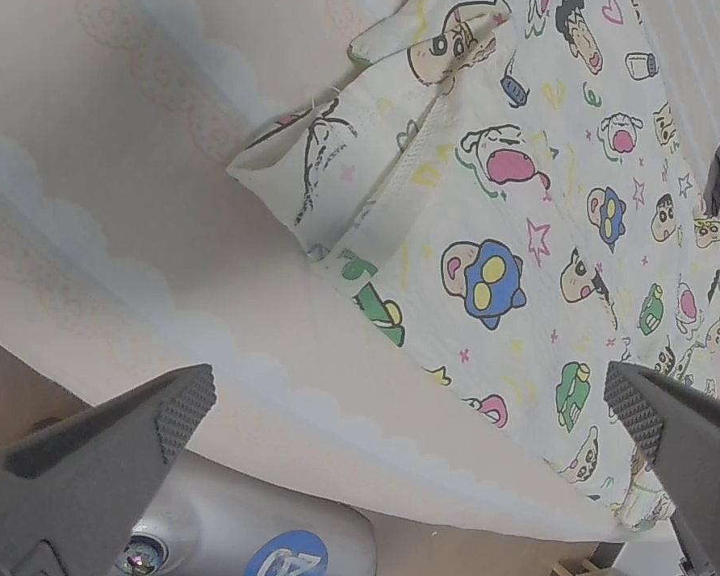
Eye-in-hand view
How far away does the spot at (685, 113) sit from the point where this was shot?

12.5 in.

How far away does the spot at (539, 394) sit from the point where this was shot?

9.8 in.

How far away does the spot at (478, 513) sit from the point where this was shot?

10.6 in.

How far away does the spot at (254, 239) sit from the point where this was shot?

6.1 in.

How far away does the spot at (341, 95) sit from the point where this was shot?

5.7 in.

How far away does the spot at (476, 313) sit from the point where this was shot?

8.2 in.

